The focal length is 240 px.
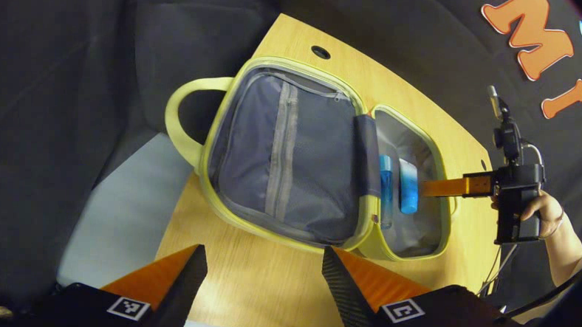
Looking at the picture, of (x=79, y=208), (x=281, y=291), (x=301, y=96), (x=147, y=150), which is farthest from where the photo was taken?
(x=147, y=150)

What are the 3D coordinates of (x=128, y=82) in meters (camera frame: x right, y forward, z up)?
(-0.512, 0.578, 0.291)

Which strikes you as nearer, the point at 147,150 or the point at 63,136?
the point at 63,136

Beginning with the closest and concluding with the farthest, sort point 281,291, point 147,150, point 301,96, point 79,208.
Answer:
point 281,291 < point 301,96 < point 79,208 < point 147,150

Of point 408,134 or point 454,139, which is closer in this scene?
point 408,134

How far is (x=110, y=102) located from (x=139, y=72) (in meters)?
0.146

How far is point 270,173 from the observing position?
0.316 m

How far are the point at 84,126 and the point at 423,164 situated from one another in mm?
913

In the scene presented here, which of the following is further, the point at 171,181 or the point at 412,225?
the point at 171,181

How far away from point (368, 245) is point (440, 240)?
0.197 metres

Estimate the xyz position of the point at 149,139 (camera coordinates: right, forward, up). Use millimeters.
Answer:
(-648, 942, 119)

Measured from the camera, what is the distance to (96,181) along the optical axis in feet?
2.379

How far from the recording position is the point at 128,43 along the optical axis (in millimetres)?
460

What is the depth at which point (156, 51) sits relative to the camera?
55.2cm

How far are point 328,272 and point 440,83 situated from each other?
31.56 inches

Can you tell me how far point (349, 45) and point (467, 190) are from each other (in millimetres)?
565

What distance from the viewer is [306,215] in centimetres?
31.1

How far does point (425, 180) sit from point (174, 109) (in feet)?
1.681

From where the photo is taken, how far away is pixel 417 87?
0.706 meters

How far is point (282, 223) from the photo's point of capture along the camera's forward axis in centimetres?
29.2

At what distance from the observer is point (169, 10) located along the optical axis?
0.445 m

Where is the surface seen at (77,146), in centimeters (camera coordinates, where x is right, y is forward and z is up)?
(-63.1, 49.1, 4.9)

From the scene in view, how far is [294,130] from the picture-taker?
363 mm
